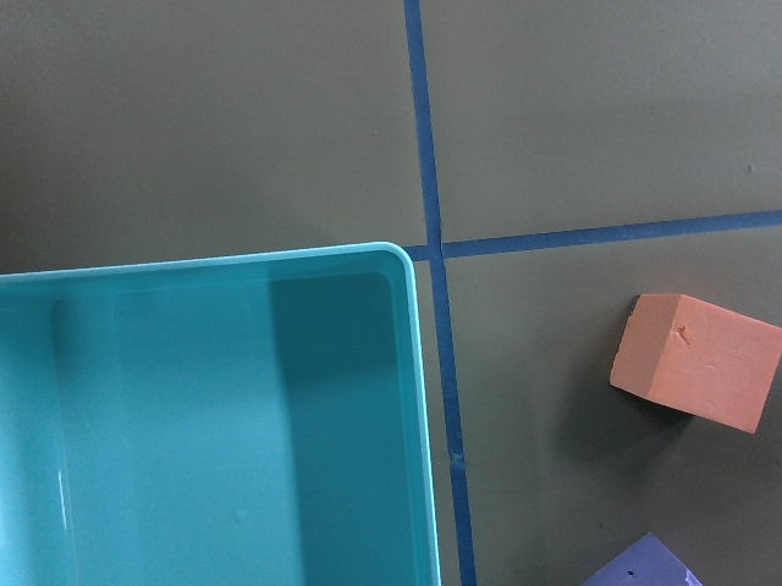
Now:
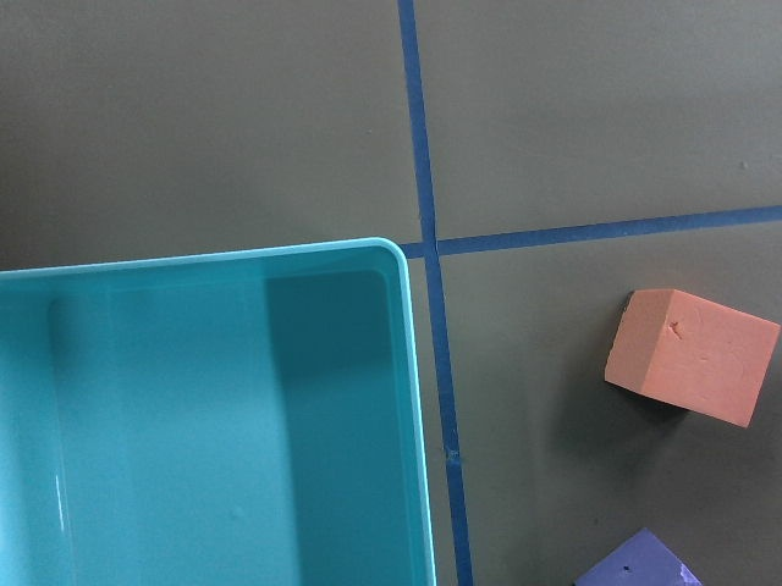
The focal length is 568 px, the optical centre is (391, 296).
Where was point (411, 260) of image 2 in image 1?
[416, 263]
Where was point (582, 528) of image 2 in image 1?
[586, 532]
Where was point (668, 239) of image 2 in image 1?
[675, 243]
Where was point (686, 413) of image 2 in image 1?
[692, 418]
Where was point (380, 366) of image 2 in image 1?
[384, 369]
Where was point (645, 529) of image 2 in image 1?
[650, 534]
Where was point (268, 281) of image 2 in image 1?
[272, 283]
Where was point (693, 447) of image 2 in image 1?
[698, 452]
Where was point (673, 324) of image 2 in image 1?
[680, 329]
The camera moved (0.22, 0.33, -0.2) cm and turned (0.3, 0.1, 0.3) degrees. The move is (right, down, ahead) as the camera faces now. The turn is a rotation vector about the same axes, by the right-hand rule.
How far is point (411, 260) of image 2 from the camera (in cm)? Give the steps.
Match in image 1: (416, 263)
Lens distortion: small
Corrected for the turn = (416, 263) rotated by (-0.3, -0.1, -0.3) degrees = (415, 266)
Disparity in y = 266 - 260 = 6 px, too small to triangulate
Depth by eye ≈ 36.8 cm
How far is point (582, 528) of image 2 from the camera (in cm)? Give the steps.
Match in image 1: (586, 532)
Lens distortion: small
Corrected for the turn = (586, 532) rotated by (-0.3, -0.1, -0.3) degrees = (587, 534)
Disparity in y = 534 - 528 = 6 px, too small to triangulate
Depth by eye ≈ 37.0 cm
